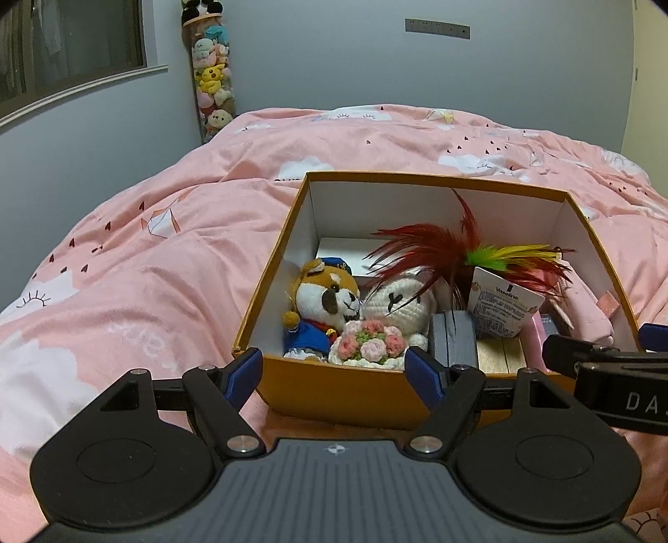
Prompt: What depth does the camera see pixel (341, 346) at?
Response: 21.4 centimeters.

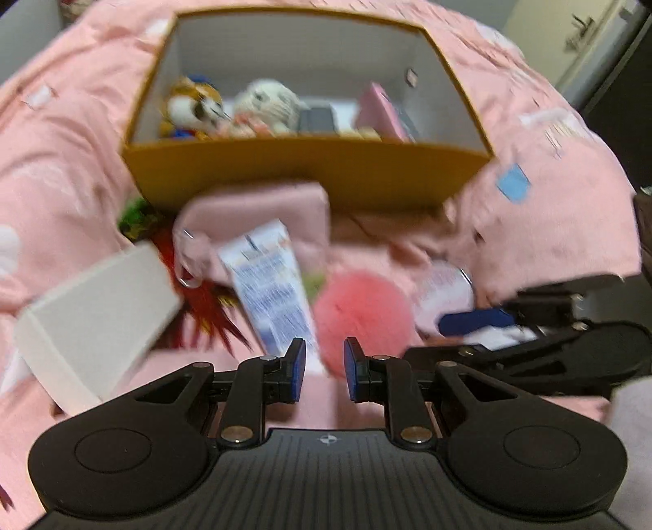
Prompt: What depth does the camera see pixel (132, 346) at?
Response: 14.9 centimeters.

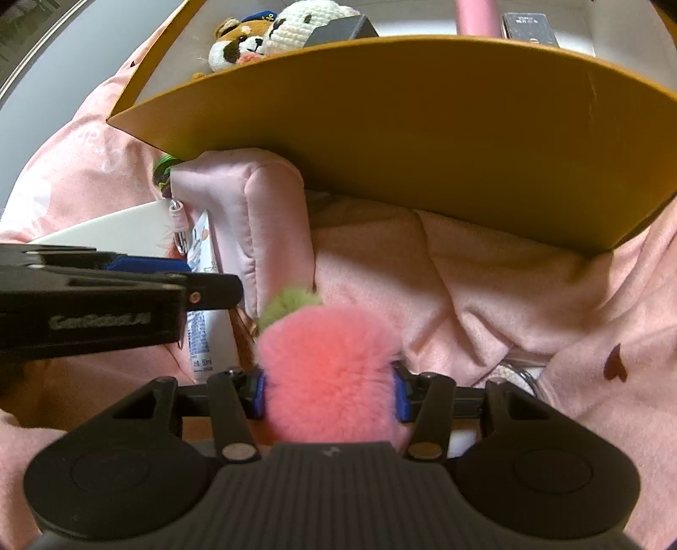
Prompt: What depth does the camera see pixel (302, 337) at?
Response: 11.9 centimeters.

